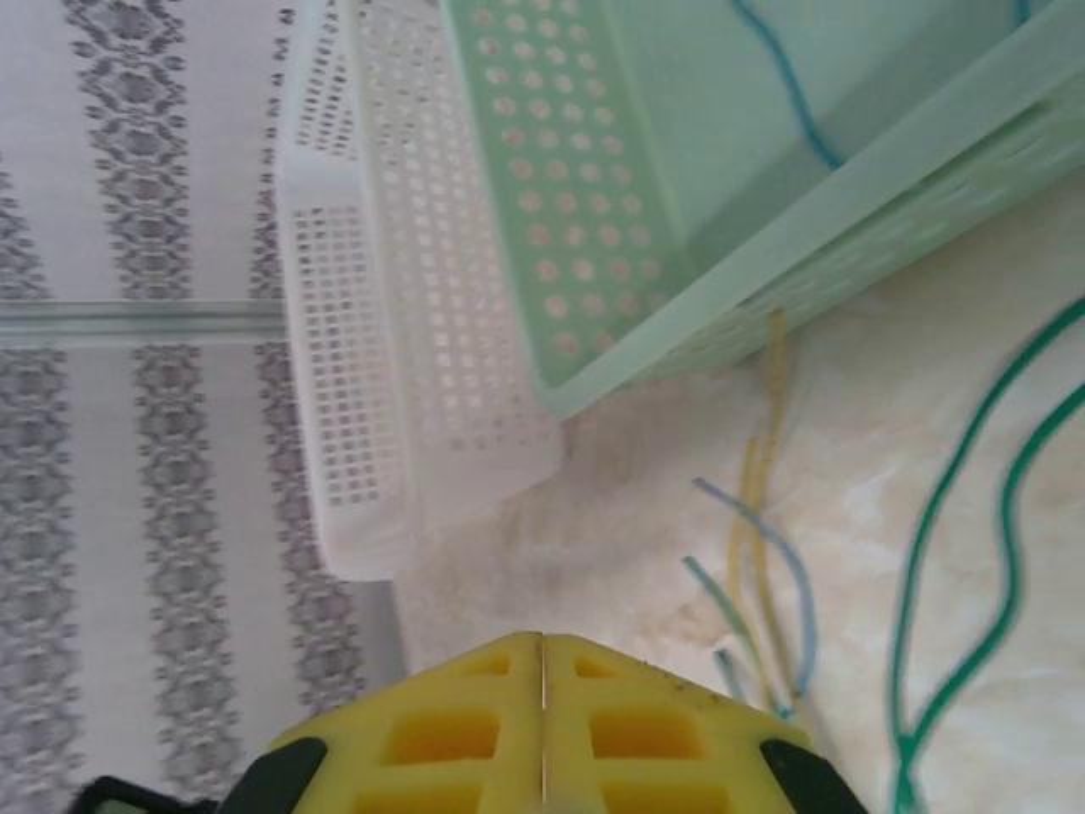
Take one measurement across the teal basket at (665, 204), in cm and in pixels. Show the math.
Physical span ~ 15.9 cm
Edge pixels: (492, 208), (1004, 208)
Span in pixels = 1004 - 492 = 512 px
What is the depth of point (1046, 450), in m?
0.168
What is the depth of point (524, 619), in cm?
44.8
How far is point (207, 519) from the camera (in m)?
0.740
